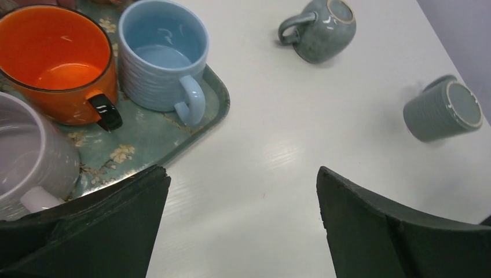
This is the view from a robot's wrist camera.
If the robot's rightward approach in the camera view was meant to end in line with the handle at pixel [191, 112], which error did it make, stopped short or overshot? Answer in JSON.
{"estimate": "overshot"}
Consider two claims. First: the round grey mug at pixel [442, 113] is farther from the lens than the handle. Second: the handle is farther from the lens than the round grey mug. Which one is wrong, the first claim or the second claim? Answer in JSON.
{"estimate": "the second claim"}
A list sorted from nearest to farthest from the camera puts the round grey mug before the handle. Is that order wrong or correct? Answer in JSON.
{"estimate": "wrong"}
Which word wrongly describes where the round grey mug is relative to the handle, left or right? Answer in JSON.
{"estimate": "left"}
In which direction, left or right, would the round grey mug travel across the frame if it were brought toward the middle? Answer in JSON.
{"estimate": "left"}
